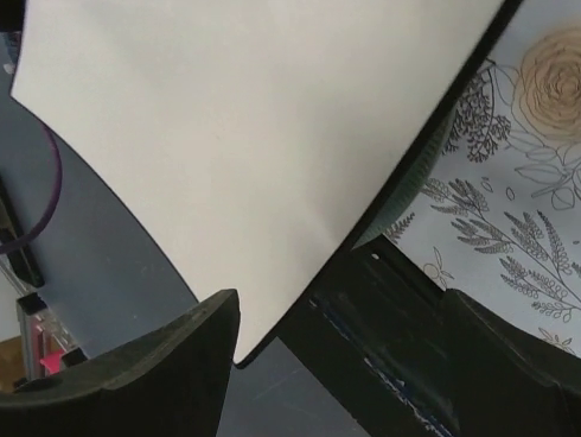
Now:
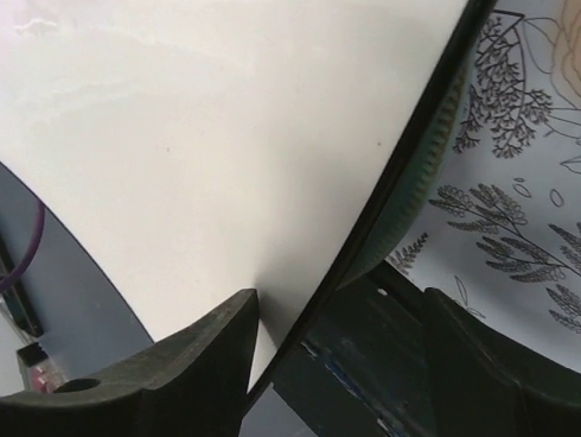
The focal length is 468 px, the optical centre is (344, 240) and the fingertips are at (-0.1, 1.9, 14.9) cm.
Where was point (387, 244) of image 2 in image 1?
[385, 223]
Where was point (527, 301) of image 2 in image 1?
[485, 267]
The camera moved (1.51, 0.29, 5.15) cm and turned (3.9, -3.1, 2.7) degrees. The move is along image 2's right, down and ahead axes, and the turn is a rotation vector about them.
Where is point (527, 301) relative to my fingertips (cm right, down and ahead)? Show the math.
In image 1: (485, 267)
Lens distortion: small
With the camera's turn undone = (485, 267) rotated by (-3.9, 3.1, -2.7) degrees = (516, 292)
Disparity in x = 516 − 527 = -11 px
Pixels from centre = 516 − 344 = 172 px
Depth = (focal length × move right − pixels from centre × move ahead) ÷ disparity = (468 × 1.51 − 172 × 5.15) ÷ (-11) = (706.68 − 885.8) ÷ (-11) = -179.12 ÷ (-11) = 16.3 cm
Right of the camera = (x − centre x) × depth ÷ focal length = (527 − 344) × 16.3 ÷ 468 = 6.4 cm
Down from the camera = (y − centre y) × depth ÷ focal length = (301 − 240) × 16.3 ÷ 468 = 2.1 cm
Offset = (right, down, depth) − fingertips = (6.4, 2.1, 16.3) − (-0.1, 1.9, 14.9) = (6.5, 0.2, 1.4) cm
If I closed now, would that point be between the fingertips? no
